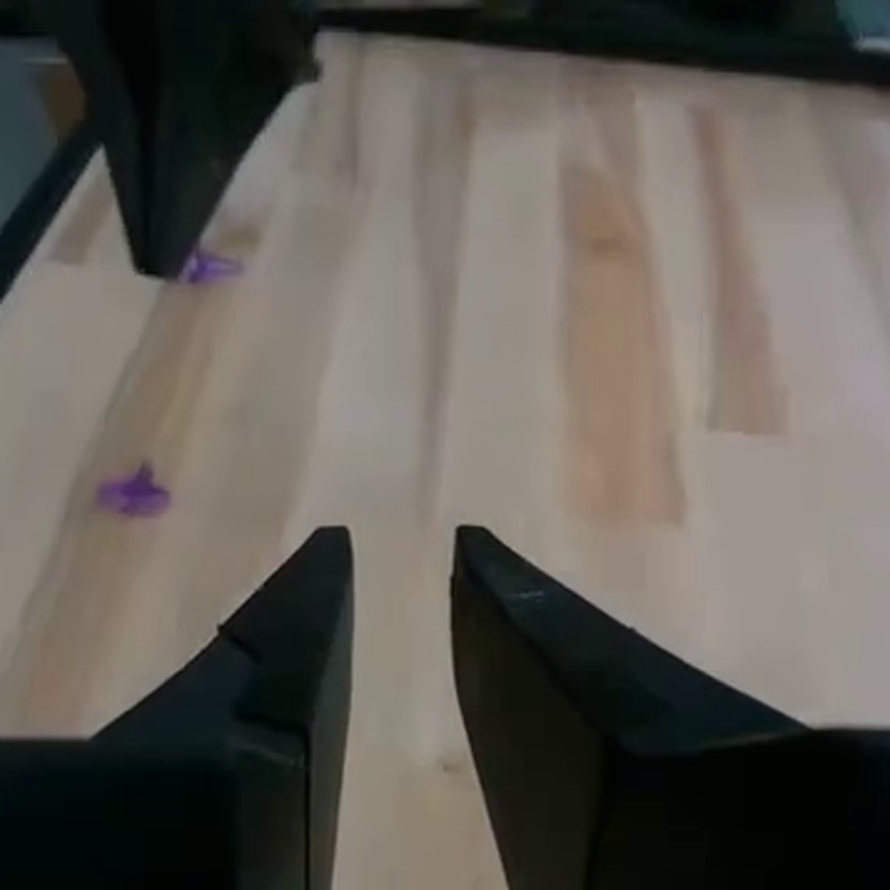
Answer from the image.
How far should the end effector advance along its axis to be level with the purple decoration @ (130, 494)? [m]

Around 0.158m to go.

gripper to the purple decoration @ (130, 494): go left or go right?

Left, I think.

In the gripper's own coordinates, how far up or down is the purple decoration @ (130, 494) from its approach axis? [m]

Shift 0.061m down.

